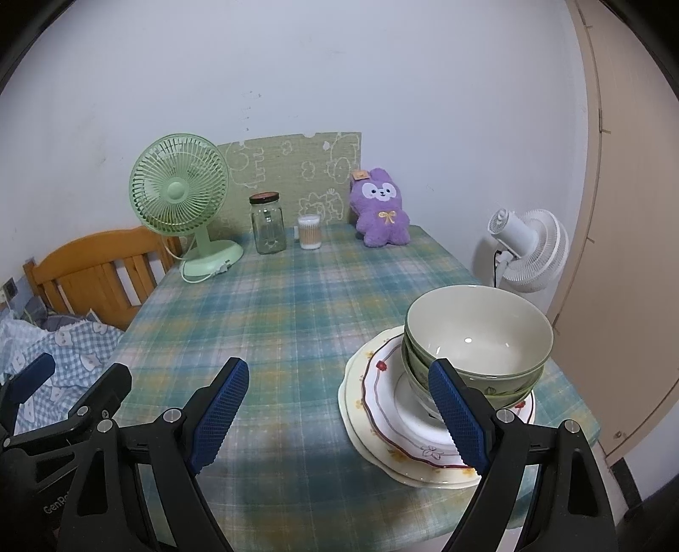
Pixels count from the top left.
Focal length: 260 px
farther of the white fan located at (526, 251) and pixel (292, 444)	white fan located at (526, 251)
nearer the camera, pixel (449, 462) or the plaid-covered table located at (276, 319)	pixel (449, 462)
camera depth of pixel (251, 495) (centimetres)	17.8
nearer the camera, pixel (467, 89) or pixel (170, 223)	pixel (170, 223)
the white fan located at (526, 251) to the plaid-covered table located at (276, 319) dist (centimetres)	73.1
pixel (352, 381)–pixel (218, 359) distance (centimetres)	19.7
